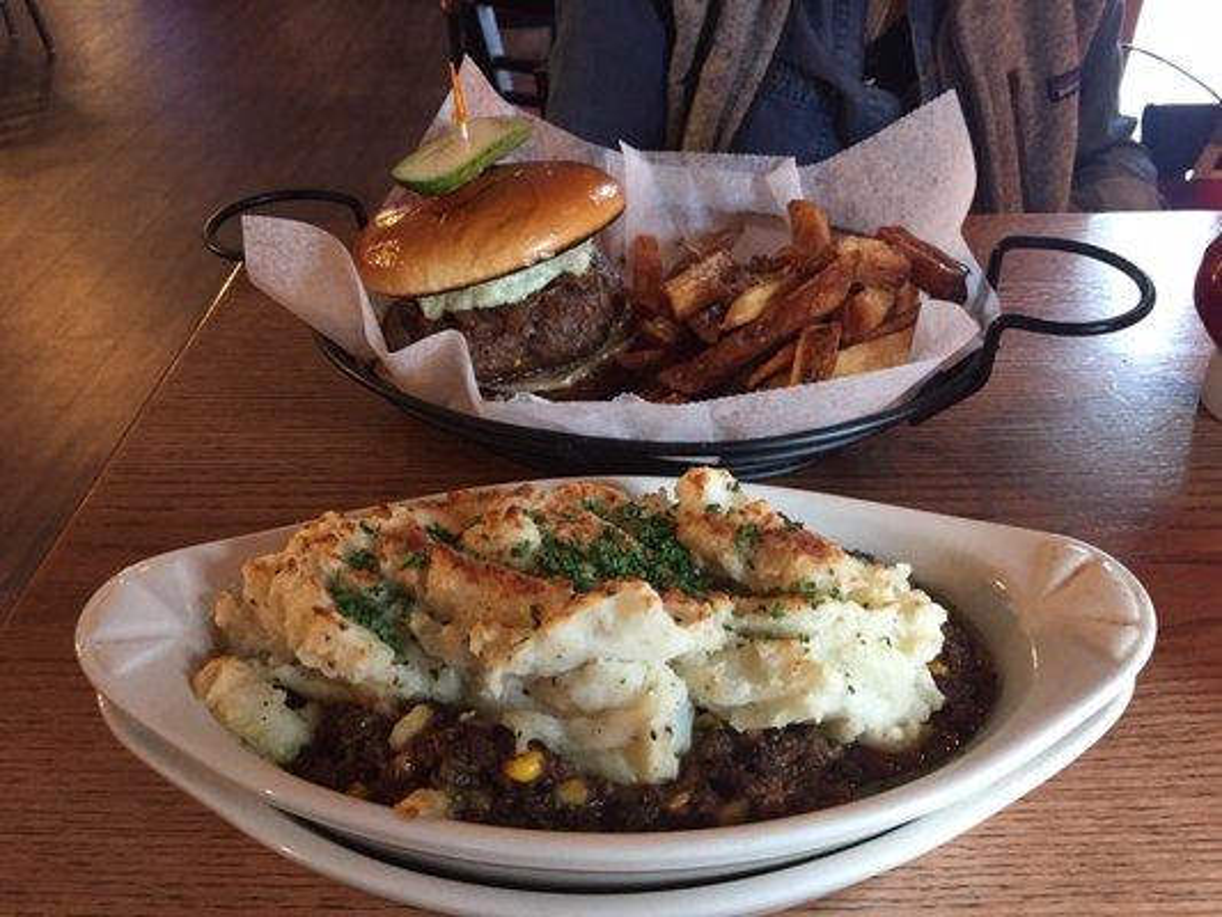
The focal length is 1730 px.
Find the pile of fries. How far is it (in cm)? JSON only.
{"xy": [780, 310], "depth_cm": 64.3}
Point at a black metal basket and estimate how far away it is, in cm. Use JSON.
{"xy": [714, 450], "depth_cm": 58.2}
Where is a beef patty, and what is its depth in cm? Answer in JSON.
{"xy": [526, 326], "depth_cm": 68.0}
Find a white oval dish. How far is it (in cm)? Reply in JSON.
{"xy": [966, 560], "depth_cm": 52.6}
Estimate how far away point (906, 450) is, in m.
0.65
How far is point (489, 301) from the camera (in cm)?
68.4
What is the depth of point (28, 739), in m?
0.54
